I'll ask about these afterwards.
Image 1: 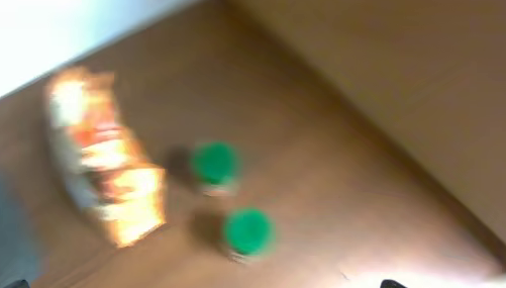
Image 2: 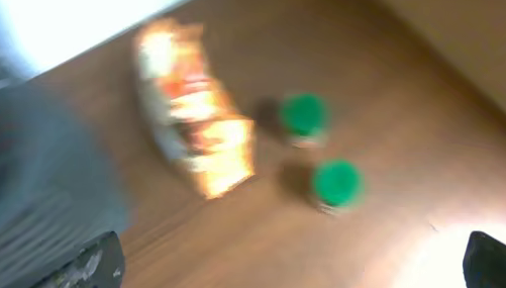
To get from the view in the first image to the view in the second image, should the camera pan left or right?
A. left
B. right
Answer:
A.
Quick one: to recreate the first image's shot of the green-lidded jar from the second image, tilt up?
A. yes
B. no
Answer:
A.
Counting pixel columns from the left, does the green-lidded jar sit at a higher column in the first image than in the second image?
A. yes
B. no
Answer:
B.
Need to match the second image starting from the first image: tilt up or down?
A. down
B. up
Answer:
A.
